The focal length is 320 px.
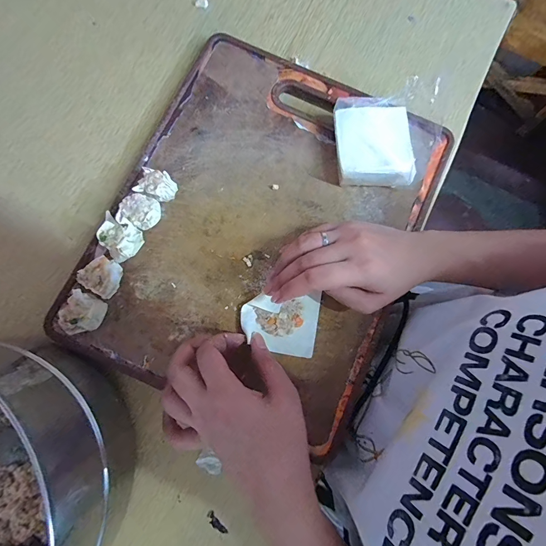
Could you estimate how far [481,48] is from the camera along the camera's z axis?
39.0cm

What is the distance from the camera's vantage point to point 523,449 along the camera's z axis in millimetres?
183

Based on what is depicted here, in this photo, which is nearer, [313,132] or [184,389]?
[184,389]

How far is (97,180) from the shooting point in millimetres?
347

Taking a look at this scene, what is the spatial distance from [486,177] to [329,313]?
1.531m

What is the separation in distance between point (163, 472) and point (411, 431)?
0.753ft

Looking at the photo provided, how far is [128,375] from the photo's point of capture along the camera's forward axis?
0.985 feet

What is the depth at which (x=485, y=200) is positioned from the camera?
1.443m

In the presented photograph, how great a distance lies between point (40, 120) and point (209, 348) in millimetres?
328

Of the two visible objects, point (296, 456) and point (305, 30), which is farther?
point (305, 30)

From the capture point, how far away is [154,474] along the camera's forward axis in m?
0.299

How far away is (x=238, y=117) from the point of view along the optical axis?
34.8 centimetres

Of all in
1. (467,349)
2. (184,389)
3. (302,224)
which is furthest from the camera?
(302,224)

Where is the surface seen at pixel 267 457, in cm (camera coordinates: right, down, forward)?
(-0.4, 13.0, 22.4)

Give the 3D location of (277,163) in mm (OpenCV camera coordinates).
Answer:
(5, -118, 343)

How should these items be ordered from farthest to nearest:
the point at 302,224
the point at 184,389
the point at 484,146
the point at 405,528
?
the point at 484,146
the point at 302,224
the point at 184,389
the point at 405,528

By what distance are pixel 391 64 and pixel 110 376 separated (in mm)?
469

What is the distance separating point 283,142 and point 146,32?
222 mm

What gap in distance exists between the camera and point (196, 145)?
33.9 cm

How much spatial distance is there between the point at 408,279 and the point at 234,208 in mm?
183

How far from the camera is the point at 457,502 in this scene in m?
0.188

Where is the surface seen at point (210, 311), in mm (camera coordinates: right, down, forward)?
(-61, 38, 311)

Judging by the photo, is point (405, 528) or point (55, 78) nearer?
point (405, 528)
